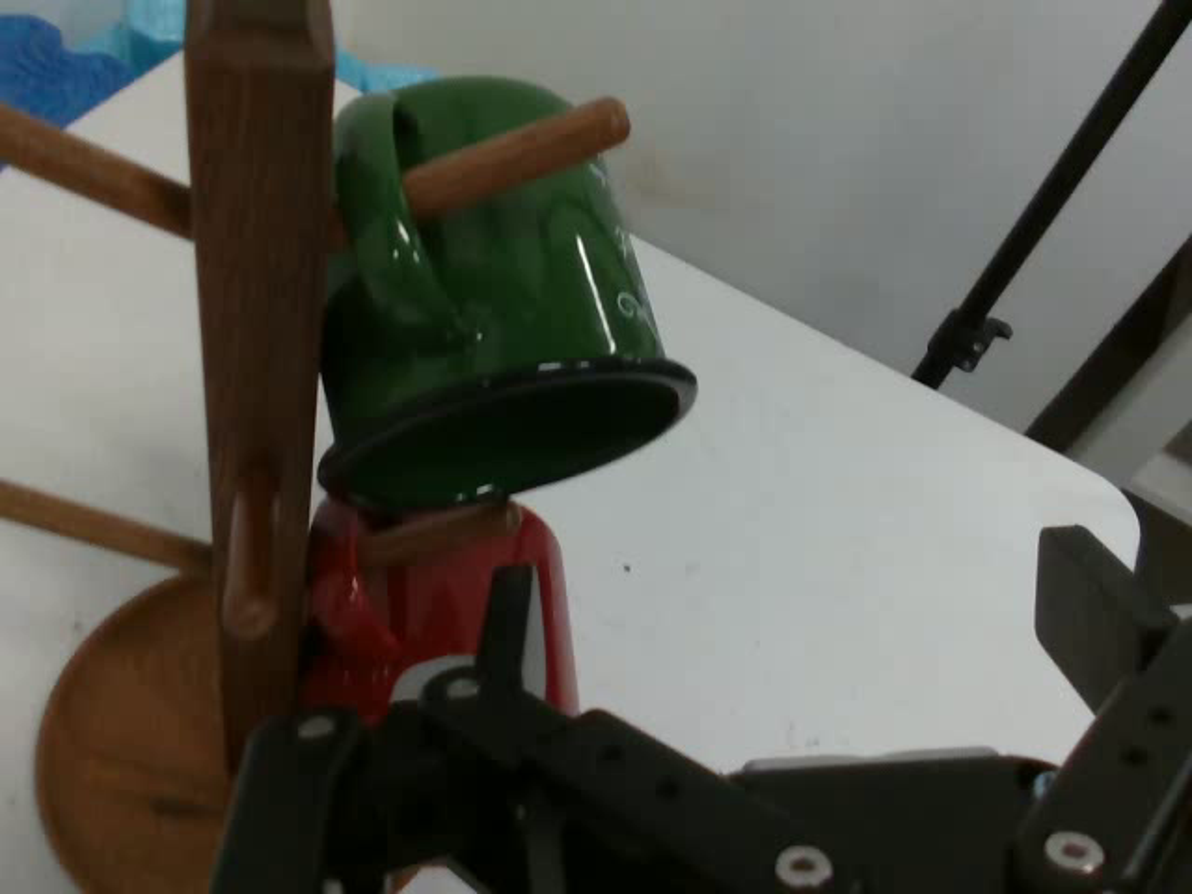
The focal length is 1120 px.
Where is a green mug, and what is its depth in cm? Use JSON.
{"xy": [494, 362], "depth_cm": 22.3}
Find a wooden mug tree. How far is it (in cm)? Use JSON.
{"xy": [159, 699], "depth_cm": 40.7}
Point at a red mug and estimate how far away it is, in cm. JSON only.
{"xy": [395, 624], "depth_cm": 32.5}
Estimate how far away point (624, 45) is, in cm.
104.0
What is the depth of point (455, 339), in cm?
22.3
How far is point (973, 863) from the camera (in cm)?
10.0
